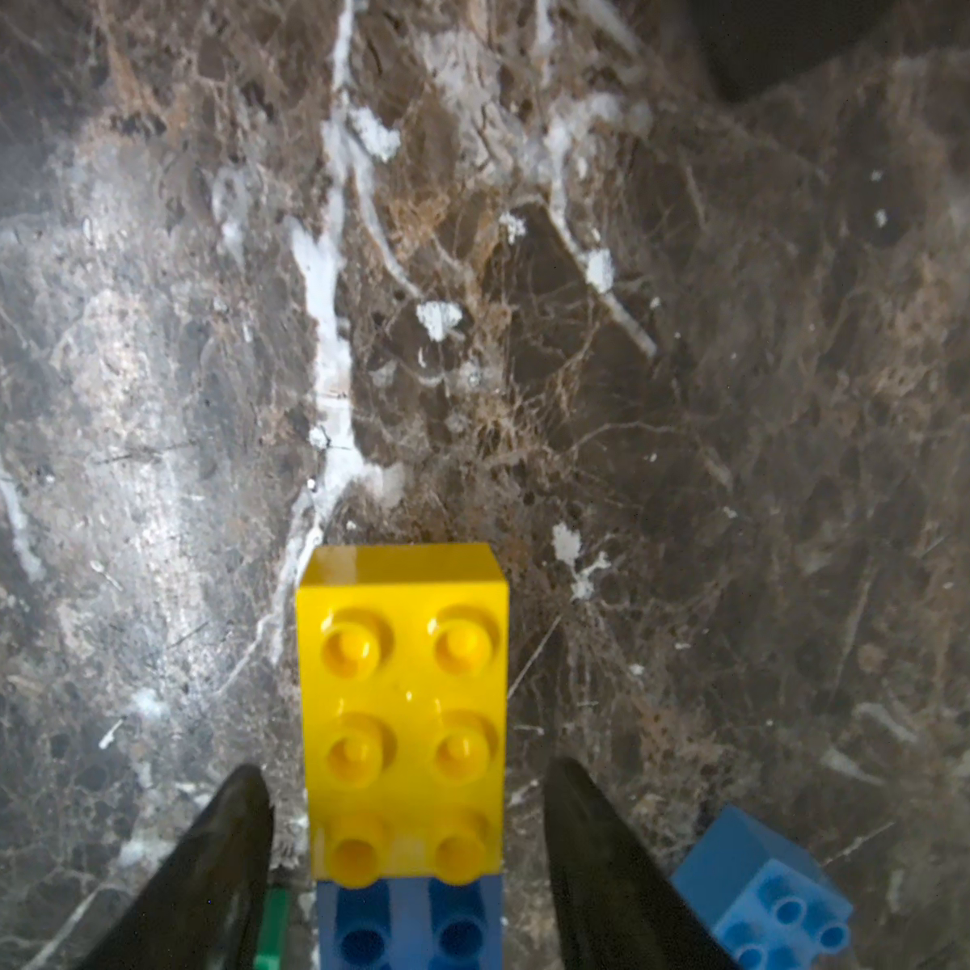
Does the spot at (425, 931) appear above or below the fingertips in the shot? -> In the shot, the spot at (425, 931) is below the fingertips.
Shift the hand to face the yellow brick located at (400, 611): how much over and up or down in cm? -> Move the gripper 0.1 cm left and 3.6 cm up.
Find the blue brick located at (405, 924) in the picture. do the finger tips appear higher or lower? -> In the picture, the finger tips appear higher than the blue brick located at (405, 924).
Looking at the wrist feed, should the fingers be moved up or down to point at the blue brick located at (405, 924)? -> Nudge it down.
